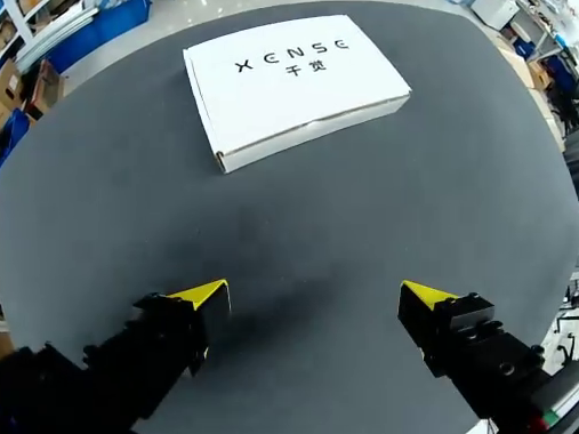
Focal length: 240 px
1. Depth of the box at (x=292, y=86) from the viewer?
About 183 mm.
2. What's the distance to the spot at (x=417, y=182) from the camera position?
About 220 mm from the camera.
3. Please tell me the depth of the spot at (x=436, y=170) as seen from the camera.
I'd say 225 mm.
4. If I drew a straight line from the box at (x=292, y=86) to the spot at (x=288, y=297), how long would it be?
The distance is about 177 mm.
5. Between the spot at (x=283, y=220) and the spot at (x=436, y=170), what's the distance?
Looks like 175 mm.
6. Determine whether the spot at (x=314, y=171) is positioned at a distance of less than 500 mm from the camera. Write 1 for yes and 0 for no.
1
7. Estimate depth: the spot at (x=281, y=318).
Maybe 187 mm.
